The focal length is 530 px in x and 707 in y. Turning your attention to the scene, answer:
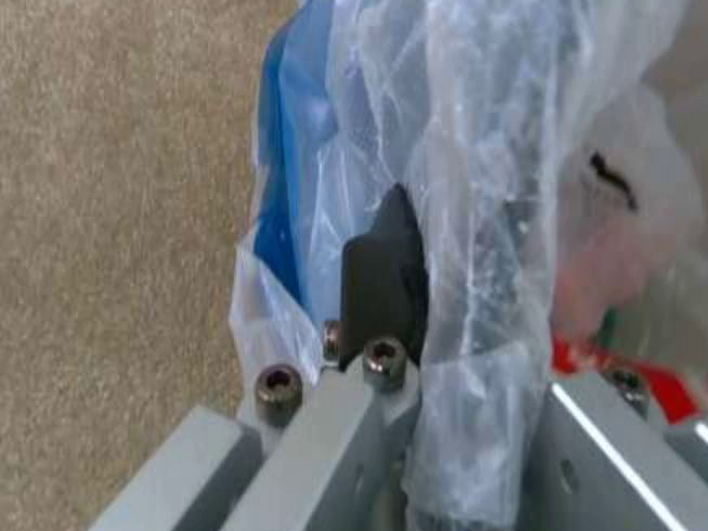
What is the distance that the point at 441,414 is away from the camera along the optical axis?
0.09m

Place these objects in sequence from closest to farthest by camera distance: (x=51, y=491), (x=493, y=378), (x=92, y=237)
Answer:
(x=493, y=378) → (x=51, y=491) → (x=92, y=237)

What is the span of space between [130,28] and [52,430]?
20.4cm

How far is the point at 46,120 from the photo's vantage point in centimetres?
34.1

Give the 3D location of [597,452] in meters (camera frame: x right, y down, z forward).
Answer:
(0.036, 0.021, 0.079)

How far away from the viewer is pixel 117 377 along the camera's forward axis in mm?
317

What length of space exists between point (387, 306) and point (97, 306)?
267 mm

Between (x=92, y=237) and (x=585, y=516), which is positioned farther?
(x=92, y=237)

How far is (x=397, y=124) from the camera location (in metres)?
0.14

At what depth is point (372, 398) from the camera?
87mm

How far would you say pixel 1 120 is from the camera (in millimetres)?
335

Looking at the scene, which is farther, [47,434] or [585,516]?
[47,434]

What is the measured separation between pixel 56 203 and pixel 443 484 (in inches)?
12.49

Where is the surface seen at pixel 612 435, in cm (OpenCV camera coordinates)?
(3.9, 1.9, 7.9)

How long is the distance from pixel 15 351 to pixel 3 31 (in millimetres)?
163

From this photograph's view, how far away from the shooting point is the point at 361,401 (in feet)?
0.28

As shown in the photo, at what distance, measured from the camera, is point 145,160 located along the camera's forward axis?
34.8 cm
